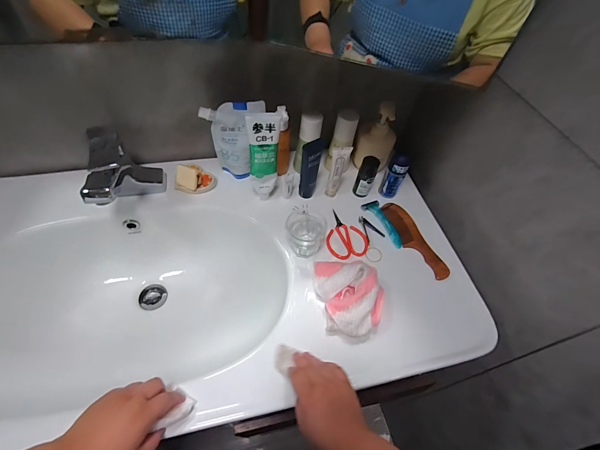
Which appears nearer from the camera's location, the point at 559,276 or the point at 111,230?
the point at 559,276

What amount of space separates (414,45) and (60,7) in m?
0.862

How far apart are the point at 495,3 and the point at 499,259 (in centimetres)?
58.1

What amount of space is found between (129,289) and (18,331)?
18.8 centimetres

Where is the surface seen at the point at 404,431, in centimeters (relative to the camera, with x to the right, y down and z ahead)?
(33.5, 66.5, 100.1)

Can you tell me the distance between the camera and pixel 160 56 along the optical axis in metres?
0.543

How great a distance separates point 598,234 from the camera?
41.3cm

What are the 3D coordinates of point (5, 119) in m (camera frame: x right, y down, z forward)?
(-0.526, -0.187, 0.548)

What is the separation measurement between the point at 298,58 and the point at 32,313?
2.413ft

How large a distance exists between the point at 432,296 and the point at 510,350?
177 mm

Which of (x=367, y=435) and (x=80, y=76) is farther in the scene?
(x=80, y=76)

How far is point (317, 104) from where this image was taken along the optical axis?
2.489 feet

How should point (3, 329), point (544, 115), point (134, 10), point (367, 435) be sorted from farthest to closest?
point (134, 10)
point (3, 329)
point (544, 115)
point (367, 435)

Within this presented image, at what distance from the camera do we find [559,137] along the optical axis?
0.448 m

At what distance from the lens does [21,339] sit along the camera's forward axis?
1.746ft

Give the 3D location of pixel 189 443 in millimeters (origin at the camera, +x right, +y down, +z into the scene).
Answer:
(-384, 756, 1059)

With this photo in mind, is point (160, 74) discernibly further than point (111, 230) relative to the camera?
No

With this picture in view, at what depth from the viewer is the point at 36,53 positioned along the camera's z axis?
1.568ft

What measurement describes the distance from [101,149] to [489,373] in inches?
32.35

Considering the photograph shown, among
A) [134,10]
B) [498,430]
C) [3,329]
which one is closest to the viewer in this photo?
[3,329]

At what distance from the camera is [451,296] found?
21.74 inches

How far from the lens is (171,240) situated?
0.665 metres

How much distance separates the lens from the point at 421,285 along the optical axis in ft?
1.870
